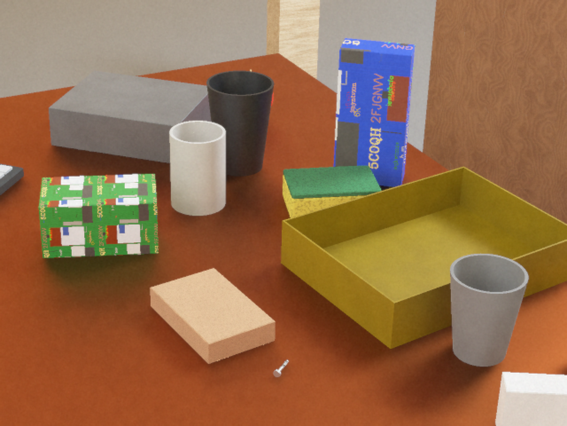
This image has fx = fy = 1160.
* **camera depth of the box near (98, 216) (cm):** 125
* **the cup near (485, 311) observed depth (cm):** 107
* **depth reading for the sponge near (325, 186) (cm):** 136
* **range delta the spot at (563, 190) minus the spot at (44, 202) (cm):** 53
